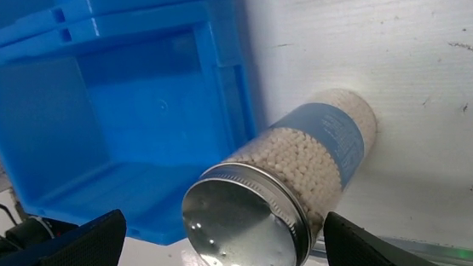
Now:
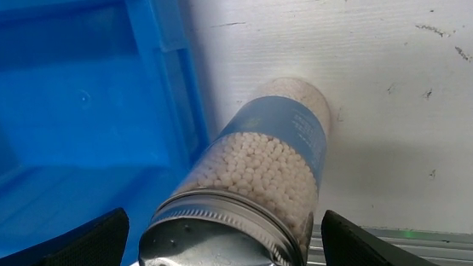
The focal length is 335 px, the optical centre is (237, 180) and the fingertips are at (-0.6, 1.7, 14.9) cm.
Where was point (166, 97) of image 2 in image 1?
[220, 104]
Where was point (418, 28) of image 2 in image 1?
[451, 46]
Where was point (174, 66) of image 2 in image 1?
[227, 78]
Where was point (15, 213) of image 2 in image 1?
[101, 195]
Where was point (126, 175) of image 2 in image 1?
[187, 172]
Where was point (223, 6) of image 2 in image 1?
[275, 30]
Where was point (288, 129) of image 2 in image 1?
[316, 124]
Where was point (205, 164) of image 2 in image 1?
[244, 148]
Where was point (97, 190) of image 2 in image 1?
[163, 183]
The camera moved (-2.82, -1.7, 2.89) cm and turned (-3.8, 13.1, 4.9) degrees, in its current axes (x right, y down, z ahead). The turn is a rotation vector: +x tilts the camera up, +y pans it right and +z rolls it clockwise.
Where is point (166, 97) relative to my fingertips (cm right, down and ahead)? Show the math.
Match in image 1: (220, 104)
Lens distortion: small
Corrected for the turn = (220, 104) rotated by (3.8, -13.1, -4.9) degrees = (132, 82)
Shift in x = 132 - 166 = -34 px
Pixels from centre = 132 - 237 = -105 px
Depth = (focal length * move right - pixels from centre * move ahead) / shift = (335 * (-2.82) - (-105) * 2.89) / (-34) = (-944.7 - (-303.45)) / (-34) = -641.25 / (-34) = 18.9 cm
Right of the camera = (x - centre x) * depth / focal length = (166 - 237) * 18.9 / 335 = -4.0 cm
Down from the camera = (y - centre y) * depth / focal length = (97 - 180) * 18.9 / 335 = -4.7 cm
From the fingertips = (right, down, depth) - fingertips = (-4.0, -4.7, 18.9) - (-0.6, 1.7, 14.9) = (-3.4, -6.4, 4.0) cm
Between the fingers? no
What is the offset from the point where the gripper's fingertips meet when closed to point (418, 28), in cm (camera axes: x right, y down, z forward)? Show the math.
Match in image 1: (451, 46)
Lens distortion: small
Corrected for the turn = (451, 46) rotated by (3.8, -13.1, -4.9) degrees = (348, 22)
Shift in x = 348 - 418 = -70 px
Pixels from centre = 348 - 237 = 111 px
Depth = (focal length * move right - pixels from centre * move ahead) / shift = (335 * (-2.82) - 111 * 2.89) / (-70) = (-944.7 - 320.79) / (-70) = -1265.49 / (-70) = 18.1 cm
Right of the camera = (x - centre x) * depth / focal length = (418 - 237) * 18.1 / 335 = 9.8 cm
Down from the camera = (y - centre y) * depth / focal length = (28 - 180) * 18.1 / 335 = -8.2 cm
From the fingertips = (right, down, depth) - fingertips = (9.8, -8.2, 18.1) - (-0.6, 1.7, 14.9) = (10.4, -9.9, 3.2) cm
Between the fingers? no
